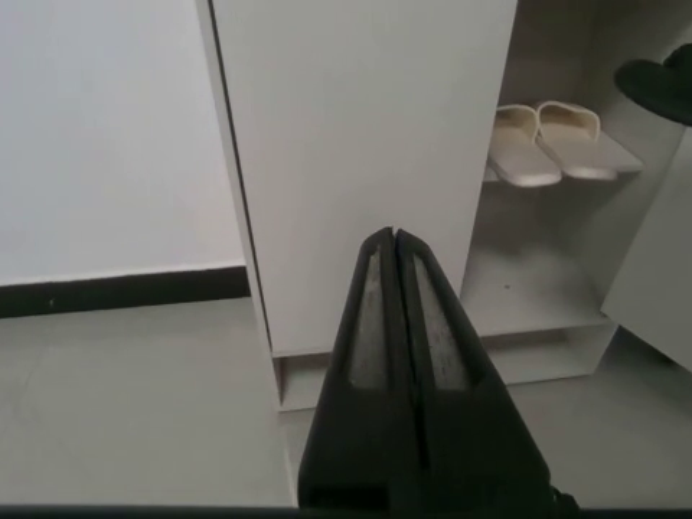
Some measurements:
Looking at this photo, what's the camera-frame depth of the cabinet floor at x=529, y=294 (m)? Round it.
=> 0.70
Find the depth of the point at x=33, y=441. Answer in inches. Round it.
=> 27
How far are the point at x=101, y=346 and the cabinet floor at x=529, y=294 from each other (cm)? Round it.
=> 71
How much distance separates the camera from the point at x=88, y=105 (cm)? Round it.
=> 65
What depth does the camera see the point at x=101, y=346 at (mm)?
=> 814
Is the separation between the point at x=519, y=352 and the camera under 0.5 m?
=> No
